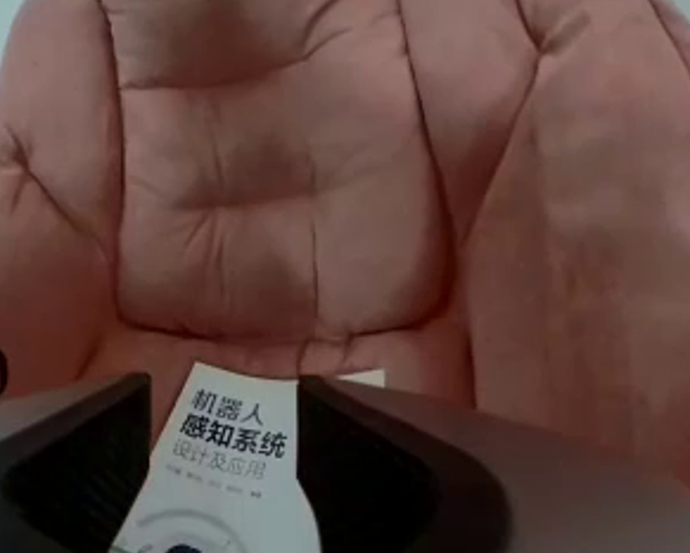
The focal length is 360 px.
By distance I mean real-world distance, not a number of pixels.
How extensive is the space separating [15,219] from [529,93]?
0.440 metres

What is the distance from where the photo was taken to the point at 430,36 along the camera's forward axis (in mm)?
270

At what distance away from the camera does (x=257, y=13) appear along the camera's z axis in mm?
295

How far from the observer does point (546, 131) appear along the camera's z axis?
18.5 cm

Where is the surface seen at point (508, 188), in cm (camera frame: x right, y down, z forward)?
(10.5, -5.1, 22.8)

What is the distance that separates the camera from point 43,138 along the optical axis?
0.270m

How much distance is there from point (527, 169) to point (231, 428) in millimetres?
287

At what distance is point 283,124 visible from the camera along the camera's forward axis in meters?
0.334

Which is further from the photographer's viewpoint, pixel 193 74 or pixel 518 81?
pixel 193 74

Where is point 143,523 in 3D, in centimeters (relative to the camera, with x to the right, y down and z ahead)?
(-13.5, 19.7, 22.6)

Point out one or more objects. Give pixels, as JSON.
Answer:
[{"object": "book", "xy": [224, 544]}]

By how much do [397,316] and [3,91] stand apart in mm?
480

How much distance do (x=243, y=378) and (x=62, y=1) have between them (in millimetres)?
516

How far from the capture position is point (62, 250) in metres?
0.285

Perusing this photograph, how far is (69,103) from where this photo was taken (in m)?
0.285

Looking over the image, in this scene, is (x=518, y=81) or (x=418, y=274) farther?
(x=418, y=274)

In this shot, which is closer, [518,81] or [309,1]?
[518,81]

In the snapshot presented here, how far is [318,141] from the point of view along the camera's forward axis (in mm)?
327
